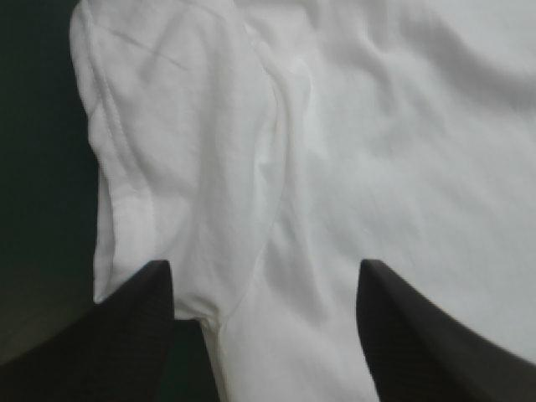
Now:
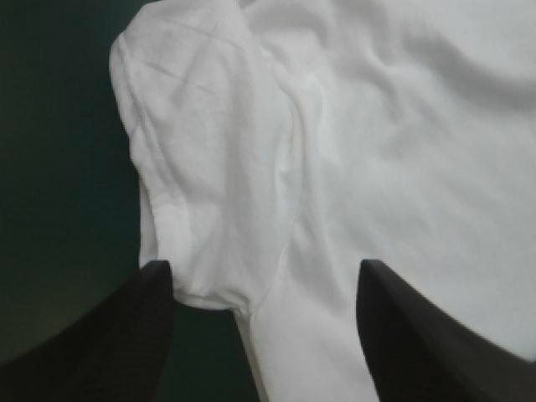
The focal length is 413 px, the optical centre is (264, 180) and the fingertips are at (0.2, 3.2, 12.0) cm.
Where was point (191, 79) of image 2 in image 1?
[163, 51]
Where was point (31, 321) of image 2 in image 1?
out of view
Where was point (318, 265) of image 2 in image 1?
[298, 270]
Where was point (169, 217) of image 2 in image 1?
[130, 211]
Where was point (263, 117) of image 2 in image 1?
[243, 100]
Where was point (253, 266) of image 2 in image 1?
[225, 270]
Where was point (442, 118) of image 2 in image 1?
[438, 113]
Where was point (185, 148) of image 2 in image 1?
[153, 132]
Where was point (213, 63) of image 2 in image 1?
[188, 33]
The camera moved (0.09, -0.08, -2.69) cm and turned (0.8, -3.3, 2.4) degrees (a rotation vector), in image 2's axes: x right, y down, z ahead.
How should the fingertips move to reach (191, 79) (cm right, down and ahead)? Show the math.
In image 1: (163, 51)
Lens distortion: small
Corrected for the turn = (163, 51) rotated by (-0.8, 3.3, -2.4) degrees = (183, 63)
Parallax in y = 63 - 79 = -16 px
Pixels from centre = 63 - 180 = -117 px
Depth = (focal length * move down - pixels from centre * move ahead) / parallax = (413 * (-0.08) - (-117) * (-2.69)) / (-16) = (-33.04 - 314.73) / (-16) = -347.77 / (-16) = 21.7 cm
Right of the camera = (x - centre x) * depth / focal length = (191 - 264) * 21.7 / 413 = -3.8 cm
Down from the camera = (y - centre y) * depth / focal length = (79 - 180) * 21.7 / 413 = -5.3 cm
Offset = (right, down, depth) - fingertips = (-3.8, -5.3, 21.7) - (0.2, 3.2, 12.0) = (-4.0, -8.5, 9.7) cm
Between the fingers? no
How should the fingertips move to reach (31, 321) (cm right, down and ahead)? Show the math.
In image 1: out of view, so can't triangulate
Depth: about 22.9 cm
Right of the camera: about -12.8 cm
Down from the camera: about 7.7 cm
Offset = (right, down, depth) - fingertips = (-12.8, 7.7, 22.9) - (0.2, 3.2, 12.0) = (-13.0, 4.5, 10.9) cm
Between the fingers? no
